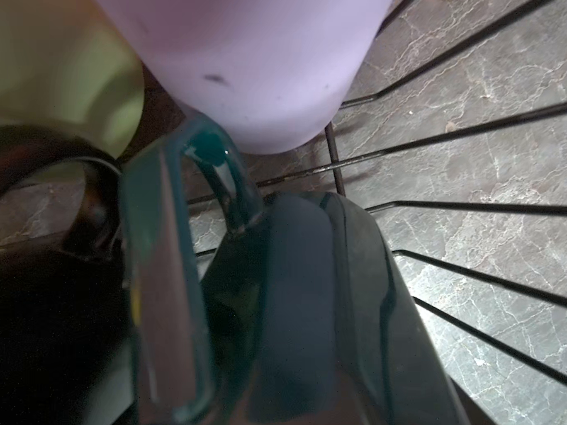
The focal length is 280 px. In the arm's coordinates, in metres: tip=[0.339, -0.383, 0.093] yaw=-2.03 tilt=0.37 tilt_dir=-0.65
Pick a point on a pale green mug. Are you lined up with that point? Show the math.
Pale green mug: pixel (11, 58)
Where the gripper would land: (289, 293)
Offset right in the picture ≈ -0.072 m
Offset up in the picture ≈ 0.091 m
Picture right, in the arm's axes = (cos(yaw), sin(yaw)) = (cos(-2.03), sin(-2.03)) = (-0.443, -0.896)
Picture up, in the arm's axes = (-sin(yaw), cos(yaw)) = (0.896, -0.443)
Move = offset right × picture right + offset up × picture up = -0.072 × (-0.443, -0.896) + 0.091 × (0.896, -0.443) = (0.113, 0.024) m
Goal = tip + move = (0.339, -0.383) + (0.113, 0.024) = (0.452, -0.359) m
Distance to move = √(0.113² + 0.024²) = 0.116 m
Lined up (within 0.02 m)? 0.116 ≥ 0.02, so no
